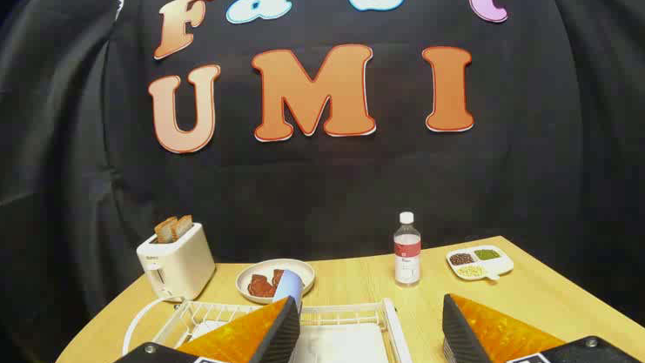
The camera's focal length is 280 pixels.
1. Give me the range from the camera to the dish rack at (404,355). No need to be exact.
roughly 26 centimeters
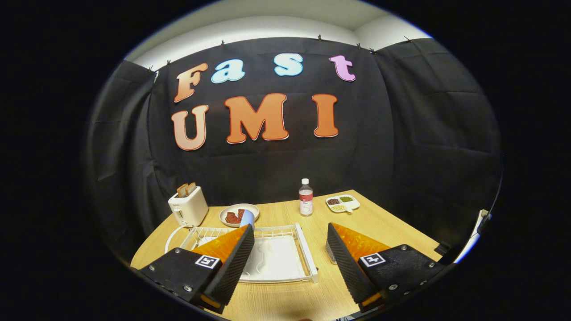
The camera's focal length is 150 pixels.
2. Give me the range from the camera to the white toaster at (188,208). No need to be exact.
roughly 46 centimeters
